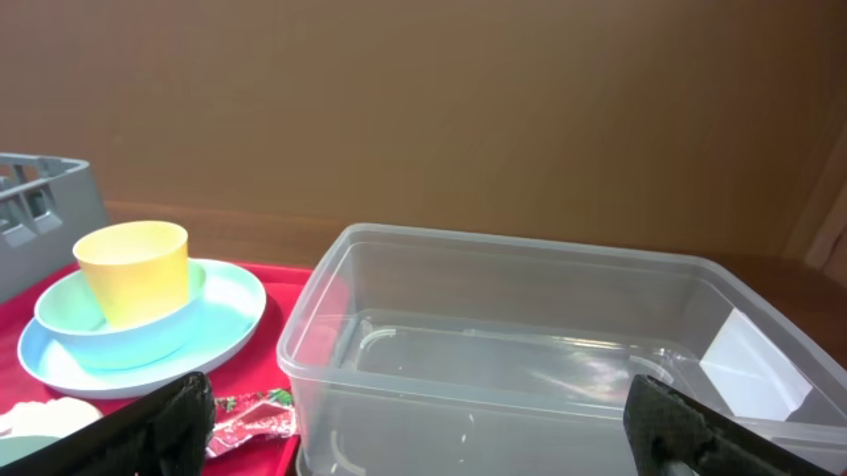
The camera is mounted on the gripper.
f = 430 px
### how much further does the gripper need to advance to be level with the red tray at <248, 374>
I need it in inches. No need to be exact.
7

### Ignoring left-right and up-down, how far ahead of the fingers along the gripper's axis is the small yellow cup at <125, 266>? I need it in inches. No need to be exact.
8

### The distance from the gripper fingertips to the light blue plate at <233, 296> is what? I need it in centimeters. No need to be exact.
37

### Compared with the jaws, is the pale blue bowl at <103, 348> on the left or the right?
left

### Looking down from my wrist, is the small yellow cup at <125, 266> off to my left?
yes

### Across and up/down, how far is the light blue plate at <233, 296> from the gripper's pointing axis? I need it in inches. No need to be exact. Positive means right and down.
(-7, 6)

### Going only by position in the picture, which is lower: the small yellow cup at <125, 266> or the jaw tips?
the jaw tips

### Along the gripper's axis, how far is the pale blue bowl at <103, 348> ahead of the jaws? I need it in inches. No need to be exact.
7

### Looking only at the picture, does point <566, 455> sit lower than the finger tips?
yes

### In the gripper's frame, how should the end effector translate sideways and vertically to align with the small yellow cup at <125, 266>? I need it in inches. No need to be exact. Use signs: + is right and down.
(-8, 3)

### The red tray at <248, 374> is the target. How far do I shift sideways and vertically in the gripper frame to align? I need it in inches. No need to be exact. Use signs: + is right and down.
(-5, 7)

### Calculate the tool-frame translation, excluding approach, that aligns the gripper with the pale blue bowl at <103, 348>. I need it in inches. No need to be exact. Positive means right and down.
(-9, 5)

